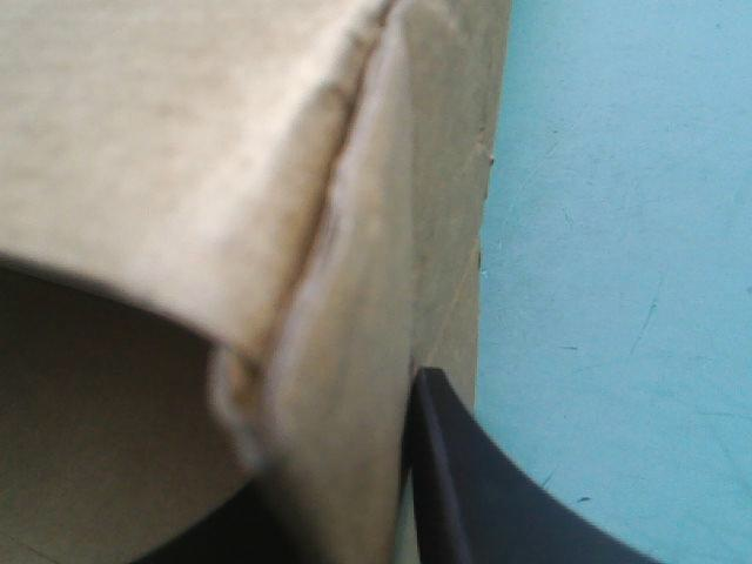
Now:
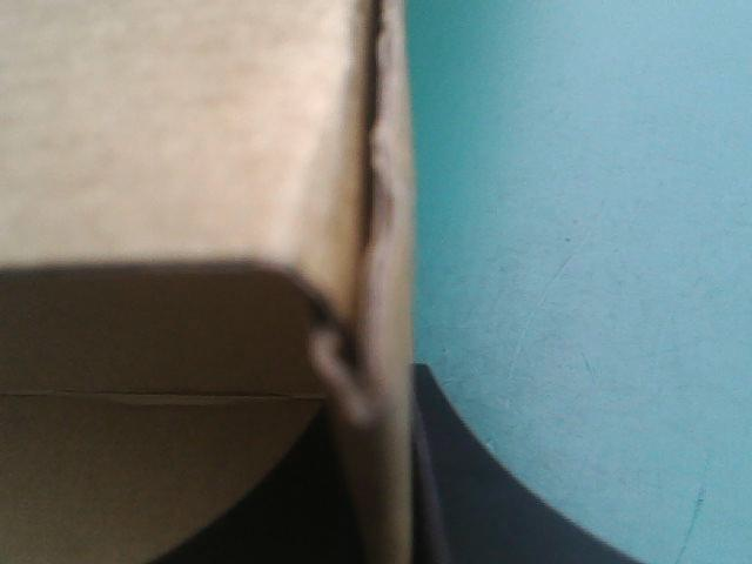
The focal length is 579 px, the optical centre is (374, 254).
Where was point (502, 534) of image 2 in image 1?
on the gripper
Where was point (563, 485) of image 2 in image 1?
[568, 304]
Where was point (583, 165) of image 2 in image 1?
[595, 84]
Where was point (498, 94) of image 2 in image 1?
[524, 33]
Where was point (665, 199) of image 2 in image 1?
[663, 108]
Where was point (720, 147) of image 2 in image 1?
[710, 73]
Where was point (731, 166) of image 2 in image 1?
[718, 86]
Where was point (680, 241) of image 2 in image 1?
[674, 138]
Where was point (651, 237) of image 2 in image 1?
[650, 135]
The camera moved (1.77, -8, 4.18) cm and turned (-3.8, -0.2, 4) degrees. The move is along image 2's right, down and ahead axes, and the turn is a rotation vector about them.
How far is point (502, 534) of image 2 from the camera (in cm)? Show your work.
Same point in image 1: it moves with the camera, so can't triangulate
Estimated depth ≈ 6.4 cm
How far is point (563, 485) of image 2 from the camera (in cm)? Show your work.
Same point in image 1: (568, 304)
Lens distortion: small
With the camera's turn undone = (568, 304) rotated by (3.8, 0.2, -4) degrees = (571, 252)
Shift in y = 252 - 485 = -233 px
Pixels from centre = 252 - 254 = -2 px
Depth = (focal length * move down - pixels from centre * move ahead) / shift = (579 * (-8) - (-2) * 4.18) / (-233) = (-4632 - (-8.36)) / (-233) = -4623.64 / (-233) = 19.8 cm
